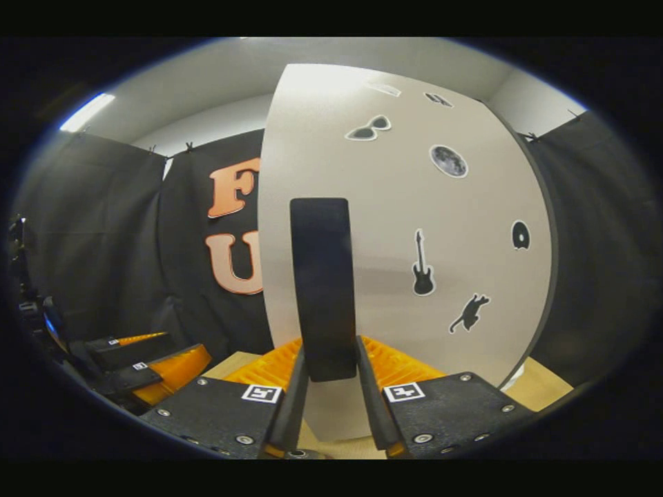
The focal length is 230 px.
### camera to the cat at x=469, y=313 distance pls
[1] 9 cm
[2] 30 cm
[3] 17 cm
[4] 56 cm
3

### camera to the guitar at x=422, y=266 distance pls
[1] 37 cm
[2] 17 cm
2

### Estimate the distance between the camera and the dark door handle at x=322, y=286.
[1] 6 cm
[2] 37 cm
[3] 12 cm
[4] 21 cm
3

